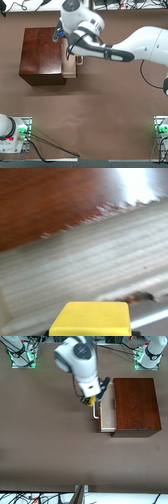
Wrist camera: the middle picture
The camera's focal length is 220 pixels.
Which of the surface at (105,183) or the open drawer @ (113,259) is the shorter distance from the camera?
surface at (105,183)
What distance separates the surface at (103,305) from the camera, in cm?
17.0
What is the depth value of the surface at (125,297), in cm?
25.5
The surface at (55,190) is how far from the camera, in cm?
20.8
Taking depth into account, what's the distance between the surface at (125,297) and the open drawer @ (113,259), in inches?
2.4
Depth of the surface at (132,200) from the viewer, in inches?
8.0
